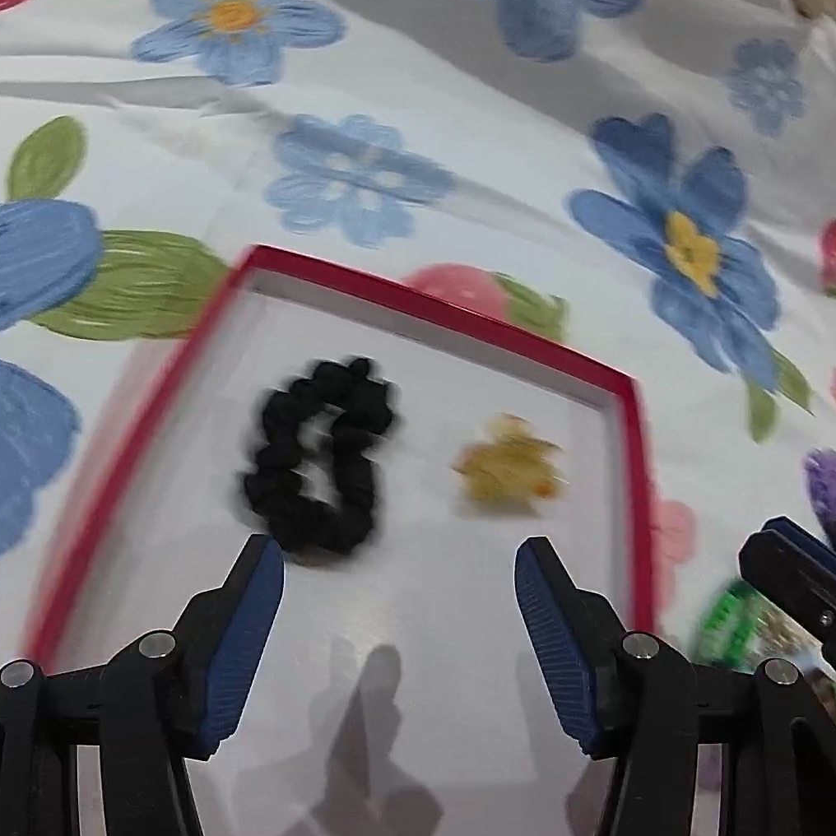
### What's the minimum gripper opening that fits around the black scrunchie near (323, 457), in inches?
roughly 1.8 inches

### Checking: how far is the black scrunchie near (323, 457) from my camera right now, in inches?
roughly 7.7 inches

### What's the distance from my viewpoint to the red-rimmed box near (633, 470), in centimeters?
roughly 23.0 centimeters

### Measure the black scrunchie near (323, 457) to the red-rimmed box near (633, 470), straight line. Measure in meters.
roughly 0.150 meters

